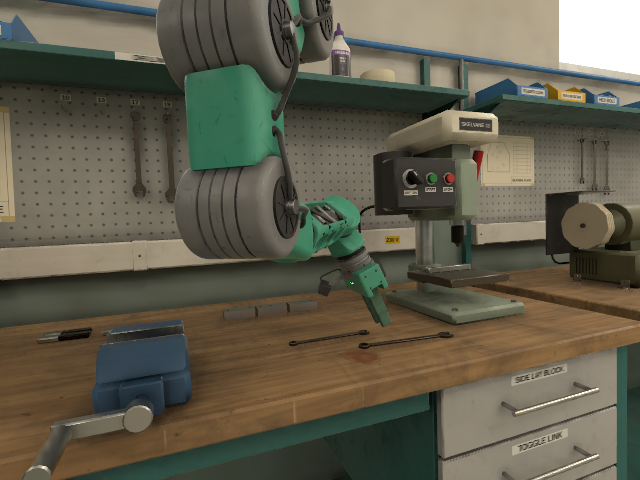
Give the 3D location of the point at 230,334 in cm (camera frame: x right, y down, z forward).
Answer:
(-20.2, 21.4, 84.5)

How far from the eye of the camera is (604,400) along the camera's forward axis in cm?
80.1

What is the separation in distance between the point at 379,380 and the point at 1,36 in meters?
1.031

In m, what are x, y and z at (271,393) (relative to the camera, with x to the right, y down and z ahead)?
(-0.071, 0.224, 0.545)

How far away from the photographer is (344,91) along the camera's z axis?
1141 mm

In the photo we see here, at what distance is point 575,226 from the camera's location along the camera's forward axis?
121.7 cm

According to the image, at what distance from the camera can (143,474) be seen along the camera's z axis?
1.618ft

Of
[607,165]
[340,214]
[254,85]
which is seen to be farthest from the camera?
[607,165]

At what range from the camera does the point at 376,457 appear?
0.876 meters

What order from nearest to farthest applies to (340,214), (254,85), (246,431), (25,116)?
(254,85) < (246,431) < (340,214) < (25,116)

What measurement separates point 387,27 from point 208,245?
4.367 ft

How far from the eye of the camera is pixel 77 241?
1034mm

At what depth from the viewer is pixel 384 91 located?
115.5cm

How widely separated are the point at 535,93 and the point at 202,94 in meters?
1.391

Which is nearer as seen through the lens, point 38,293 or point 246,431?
point 246,431

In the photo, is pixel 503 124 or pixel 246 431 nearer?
pixel 246 431

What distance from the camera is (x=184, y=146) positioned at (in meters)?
1.121

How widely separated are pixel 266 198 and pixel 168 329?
380 mm

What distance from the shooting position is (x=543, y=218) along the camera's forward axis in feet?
5.455

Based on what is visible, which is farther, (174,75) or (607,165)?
(607,165)

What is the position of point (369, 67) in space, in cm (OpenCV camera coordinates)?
(17.9, -62.3, 134.8)

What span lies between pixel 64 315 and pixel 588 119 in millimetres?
2091

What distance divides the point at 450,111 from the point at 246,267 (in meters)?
0.752
